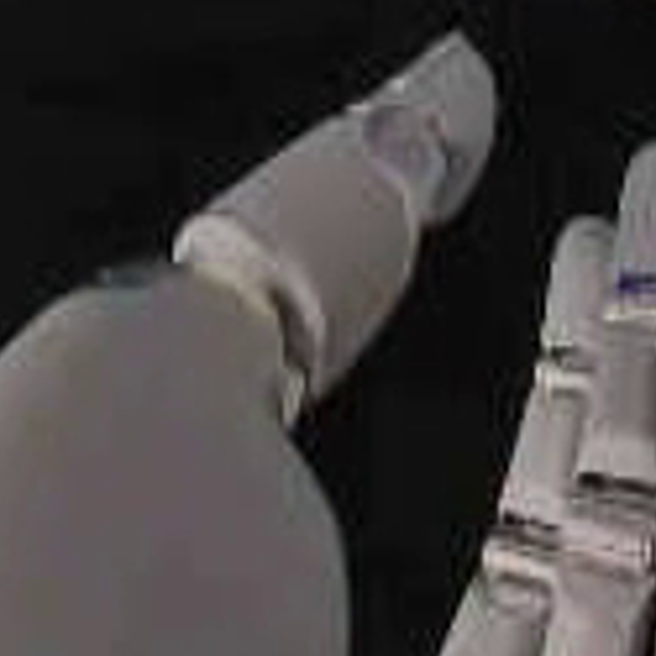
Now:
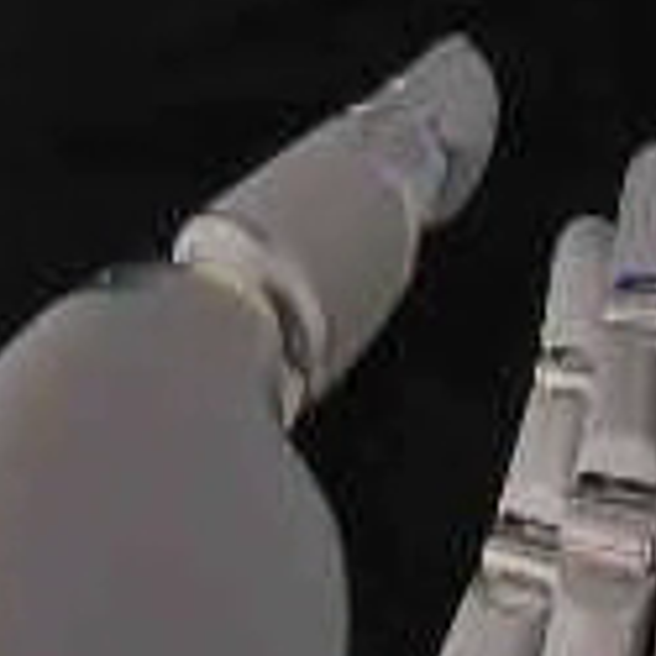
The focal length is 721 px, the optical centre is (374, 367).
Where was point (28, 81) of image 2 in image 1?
[19, 13]
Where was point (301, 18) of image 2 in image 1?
out of view
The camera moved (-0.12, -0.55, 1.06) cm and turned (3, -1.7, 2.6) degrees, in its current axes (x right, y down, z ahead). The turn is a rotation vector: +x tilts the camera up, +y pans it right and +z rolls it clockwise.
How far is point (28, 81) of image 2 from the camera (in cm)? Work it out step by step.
In image 1: (19, 13)
Lens distortion: too large to triangulate
Depth by eye: about 99.8 cm
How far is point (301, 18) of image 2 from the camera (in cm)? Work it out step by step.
In image 1: out of view, so can't triangulate
Depth by eye: about 84.3 cm
